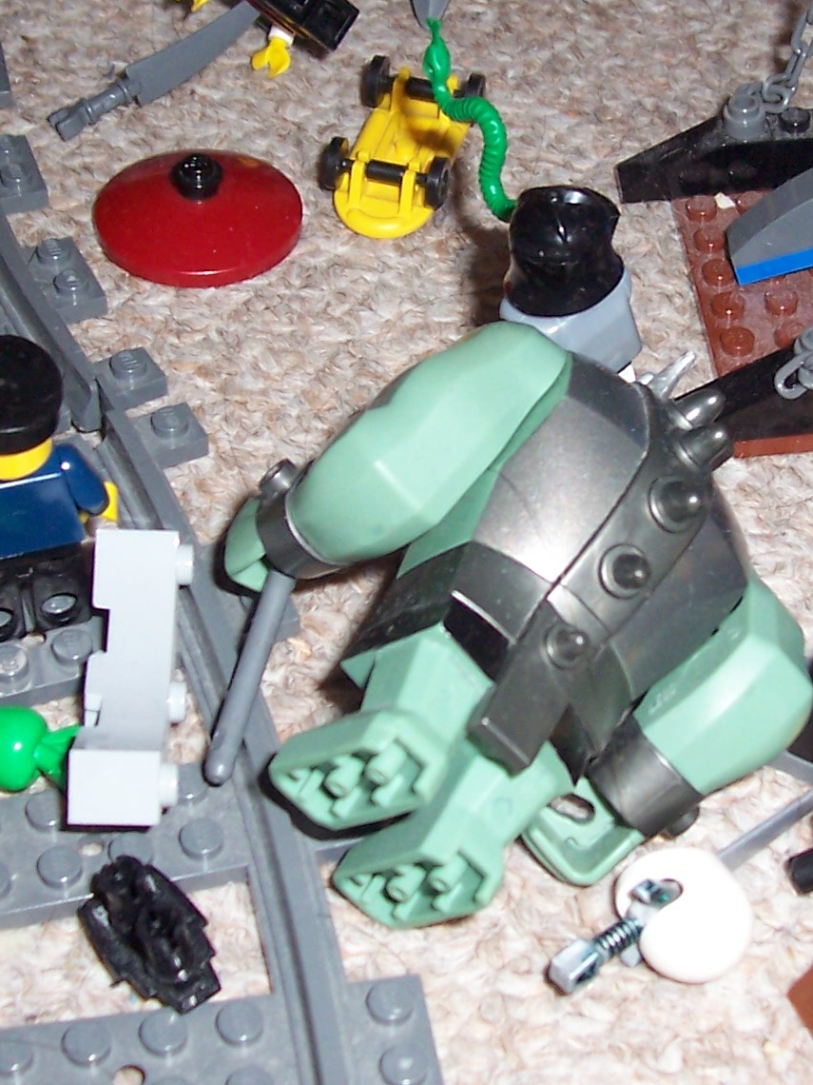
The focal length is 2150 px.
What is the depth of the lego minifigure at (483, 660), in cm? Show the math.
Edge pixels: (416, 364), (596, 883)
Real size ≈ 6.4 cm
Size in the image = √((596 − 416)² + (883 − 364)²) = 549 px
Distance = focal length × real size / size in the image = 2150 × 6.4 / 549 = 25.1 cm
